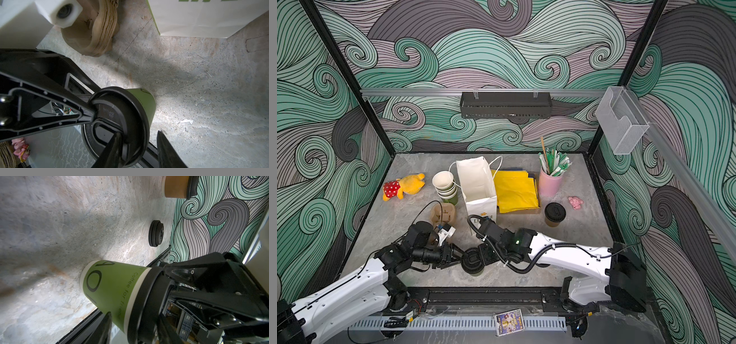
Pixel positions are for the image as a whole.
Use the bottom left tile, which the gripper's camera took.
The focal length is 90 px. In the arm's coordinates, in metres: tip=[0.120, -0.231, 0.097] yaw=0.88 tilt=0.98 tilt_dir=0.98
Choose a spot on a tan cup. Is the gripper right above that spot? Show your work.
Tan cup: at (176, 186)
Spot straight below the gripper: (108, 303)
Gap right in the image: about 0.332 m
Gap up in the image: about 0.184 m
Image right, in the arm's axes = (cos(yaw), sin(yaw)) = (cos(0.88), sin(0.88)) = (0.637, 0.771)
Image up, in the arm's axes = (-sin(yaw), cos(yaw)) = (-0.771, 0.637)
Move = gap right * image right + gap up * image up = 0.332 * (0.637, 0.771) + 0.184 * (-0.771, 0.637) = (0.070, 0.373) m
New position = tip + move = (0.120, -0.231) + (0.070, 0.373) = (0.190, 0.142) m
Distance to move = sqrt(0.070^2 + 0.373^2) = 0.380 m
Lined up (within 0.02 m)? 0.380 >= 0.02, so no
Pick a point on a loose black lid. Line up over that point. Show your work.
Loose black lid: at (156, 235)
Spot straight below the gripper: (108, 303)
Gap right in the image: about 0.268 m
Gap up in the image: about 0.043 m
Image right, in the arm's axes = (cos(yaw), sin(yaw)) = (cos(0.88), sin(0.88)) = (0.637, 0.771)
Image up, in the arm's axes = (-sin(yaw), cos(yaw)) = (-0.771, 0.637)
Move = gap right * image right + gap up * image up = 0.268 * (0.637, 0.771) + 0.043 * (-0.771, 0.637) = (0.138, 0.234) m
New position = tip + move = (0.120, -0.231) + (0.138, 0.234) = (0.258, 0.003) m
Distance to move = sqrt(0.138^2 + 0.234^2) = 0.272 m
Lined up to begin with (within 0.02 m)? 0.272 >= 0.02, so no
